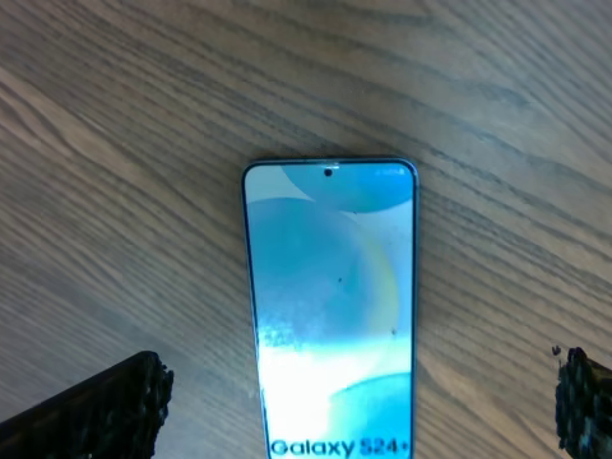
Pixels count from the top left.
what sideways move puts the gripper in line with the phone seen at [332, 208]? 1.5 cm to the left
fingertips to the phone, forward component along the gripper's pointing direction only? ~9.3 cm
